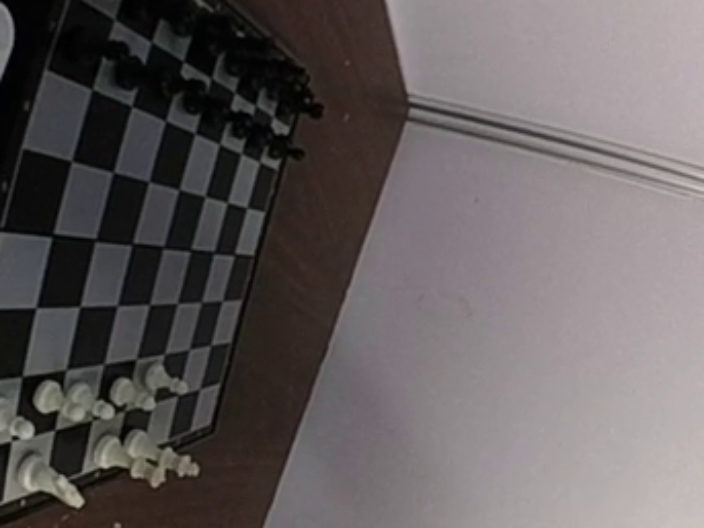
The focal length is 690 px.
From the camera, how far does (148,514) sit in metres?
0.47

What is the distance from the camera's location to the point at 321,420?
2.777 feet

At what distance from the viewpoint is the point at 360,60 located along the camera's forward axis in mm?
640

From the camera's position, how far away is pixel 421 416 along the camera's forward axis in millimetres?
831

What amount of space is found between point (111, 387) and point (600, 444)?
2.075 feet

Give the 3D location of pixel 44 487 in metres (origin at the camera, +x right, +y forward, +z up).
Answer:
(-0.142, 0.289, -0.105)

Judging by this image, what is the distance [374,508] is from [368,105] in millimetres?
472

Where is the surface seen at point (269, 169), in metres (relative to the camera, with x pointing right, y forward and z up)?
(-0.057, 0.471, 0.065)

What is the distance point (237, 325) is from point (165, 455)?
138 millimetres

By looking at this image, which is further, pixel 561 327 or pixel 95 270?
pixel 561 327

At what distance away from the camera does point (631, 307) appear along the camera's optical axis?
82.8 centimetres

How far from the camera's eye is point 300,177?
22.86 inches

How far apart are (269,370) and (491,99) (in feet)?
1.50

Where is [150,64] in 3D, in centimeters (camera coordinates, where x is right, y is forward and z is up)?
(-9.4, 30.4, 9.2)

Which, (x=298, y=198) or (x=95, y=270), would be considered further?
(x=298, y=198)

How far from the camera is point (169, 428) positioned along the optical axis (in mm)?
427

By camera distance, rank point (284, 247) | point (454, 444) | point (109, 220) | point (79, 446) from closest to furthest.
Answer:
point (109, 220), point (79, 446), point (284, 247), point (454, 444)

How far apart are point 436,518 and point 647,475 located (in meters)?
0.26

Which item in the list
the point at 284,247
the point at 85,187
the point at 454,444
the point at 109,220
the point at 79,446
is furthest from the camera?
the point at 454,444

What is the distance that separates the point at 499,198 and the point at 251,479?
479mm

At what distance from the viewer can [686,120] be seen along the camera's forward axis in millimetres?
745

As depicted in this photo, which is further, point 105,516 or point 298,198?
point 298,198

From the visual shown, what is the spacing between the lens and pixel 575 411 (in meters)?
0.80
